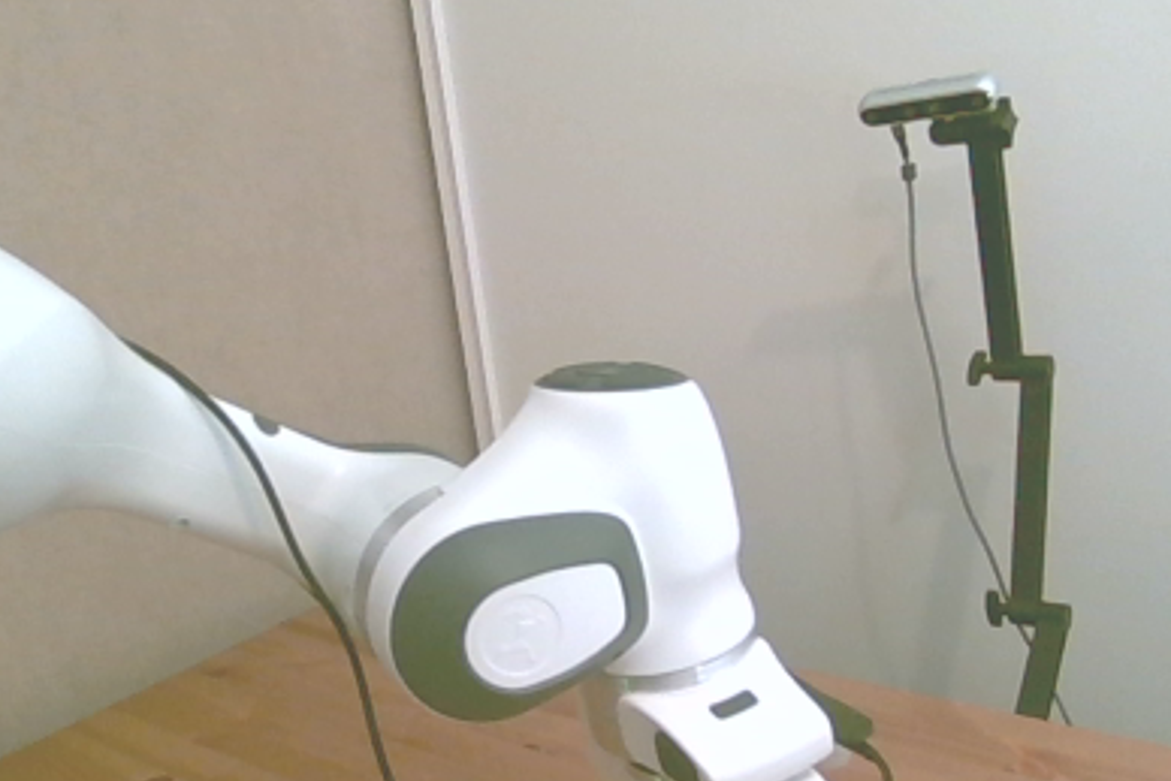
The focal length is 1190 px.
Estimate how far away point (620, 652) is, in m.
0.49
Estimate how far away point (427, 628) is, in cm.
46.2
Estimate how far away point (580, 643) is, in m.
0.48
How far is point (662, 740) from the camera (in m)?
0.52
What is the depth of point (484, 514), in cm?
47.7
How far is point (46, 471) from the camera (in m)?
0.41
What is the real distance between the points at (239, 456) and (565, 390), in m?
0.15
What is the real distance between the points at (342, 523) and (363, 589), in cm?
5.6
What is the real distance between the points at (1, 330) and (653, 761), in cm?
32.1
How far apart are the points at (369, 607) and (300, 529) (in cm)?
8.1
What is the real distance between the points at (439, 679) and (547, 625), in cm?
4.8
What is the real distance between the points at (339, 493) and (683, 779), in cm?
20.4
